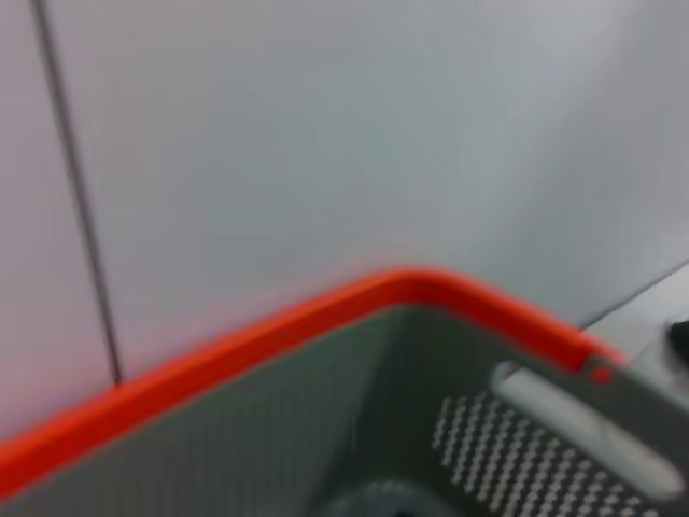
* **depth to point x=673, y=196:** 69.6 centimeters
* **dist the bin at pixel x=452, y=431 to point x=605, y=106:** 28.2 centimeters
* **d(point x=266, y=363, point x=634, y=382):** 19.4 centimeters
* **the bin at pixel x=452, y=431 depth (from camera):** 44.2 centimeters
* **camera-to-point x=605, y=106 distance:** 51.9 centimeters
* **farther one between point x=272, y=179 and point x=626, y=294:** Point x=626, y=294
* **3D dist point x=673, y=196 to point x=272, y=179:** 52.8 centimeters
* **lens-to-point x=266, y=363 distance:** 37.0 centimeters
